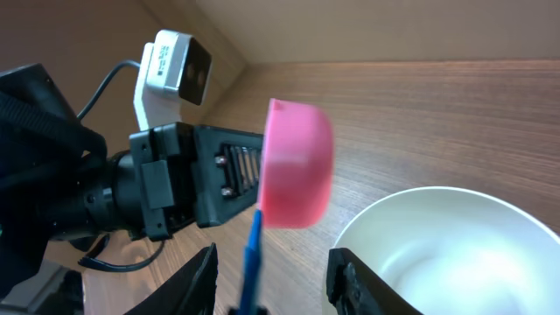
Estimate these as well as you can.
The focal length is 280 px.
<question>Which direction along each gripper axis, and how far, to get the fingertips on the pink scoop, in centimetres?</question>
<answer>right 1.0 centimetres, up 1.6 centimetres and forward 5.0 centimetres</answer>
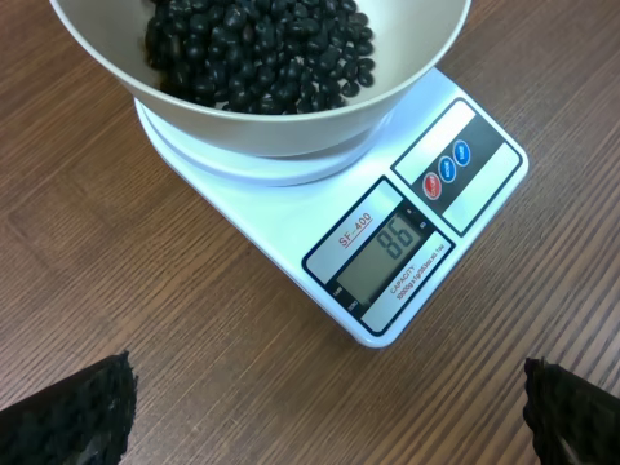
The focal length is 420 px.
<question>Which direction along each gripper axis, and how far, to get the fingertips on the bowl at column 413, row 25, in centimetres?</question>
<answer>right 3.8 centimetres, up 7.4 centimetres and forward 16.4 centimetres</answer>
